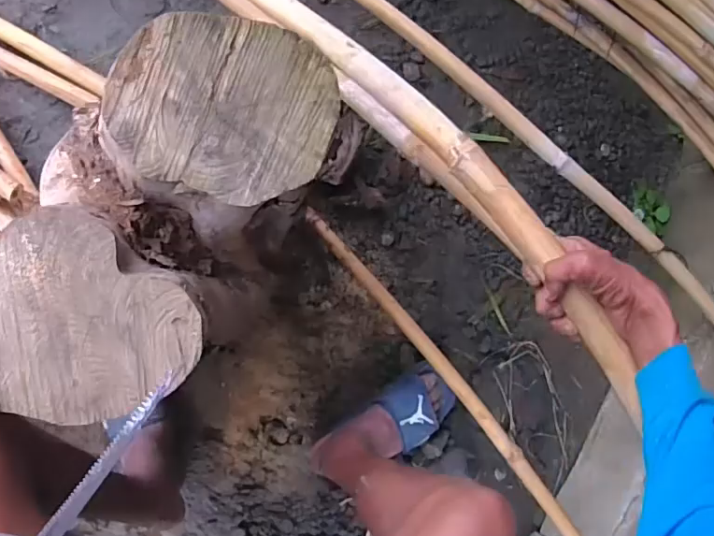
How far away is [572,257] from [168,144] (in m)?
0.367

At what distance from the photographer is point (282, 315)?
95.7cm

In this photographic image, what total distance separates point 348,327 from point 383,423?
0.176m

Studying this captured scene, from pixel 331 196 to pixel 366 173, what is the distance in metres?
0.093

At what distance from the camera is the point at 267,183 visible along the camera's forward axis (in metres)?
0.524

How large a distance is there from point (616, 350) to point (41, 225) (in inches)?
21.07

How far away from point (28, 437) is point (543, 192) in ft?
3.286

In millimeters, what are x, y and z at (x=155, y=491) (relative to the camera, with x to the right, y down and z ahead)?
(-279, 325, 749)

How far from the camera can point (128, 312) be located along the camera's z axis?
19.04 inches

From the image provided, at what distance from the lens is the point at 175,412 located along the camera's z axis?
902 mm

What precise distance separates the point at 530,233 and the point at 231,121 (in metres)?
0.294

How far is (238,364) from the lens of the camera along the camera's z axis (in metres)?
0.936

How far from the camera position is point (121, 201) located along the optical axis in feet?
1.809

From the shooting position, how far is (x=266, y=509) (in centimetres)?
94.2

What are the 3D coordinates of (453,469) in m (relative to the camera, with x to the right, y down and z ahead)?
(0.190, 0.352, 0.985)

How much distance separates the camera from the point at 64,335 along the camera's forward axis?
1.532ft

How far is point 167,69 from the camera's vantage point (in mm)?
491

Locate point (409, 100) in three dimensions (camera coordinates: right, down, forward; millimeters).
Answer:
(56, -158, 535)
